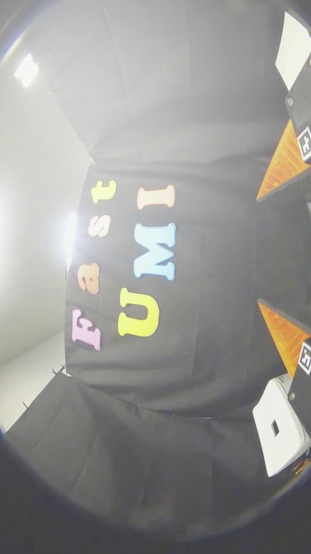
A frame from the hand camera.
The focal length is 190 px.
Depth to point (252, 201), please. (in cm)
107.3 centimeters.
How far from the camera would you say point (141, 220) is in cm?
136.5 centimeters.
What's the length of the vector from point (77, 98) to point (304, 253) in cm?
204.8 centimeters.
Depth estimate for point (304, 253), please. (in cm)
92.7 centimeters.
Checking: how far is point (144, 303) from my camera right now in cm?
132.0 centimeters.
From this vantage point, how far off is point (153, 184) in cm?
132.9 centimeters.
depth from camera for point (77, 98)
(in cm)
75.5 centimeters.
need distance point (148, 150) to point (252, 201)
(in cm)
91.1 centimeters.
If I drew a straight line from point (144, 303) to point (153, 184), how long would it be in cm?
86.4 centimeters.
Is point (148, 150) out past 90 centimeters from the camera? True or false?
True.
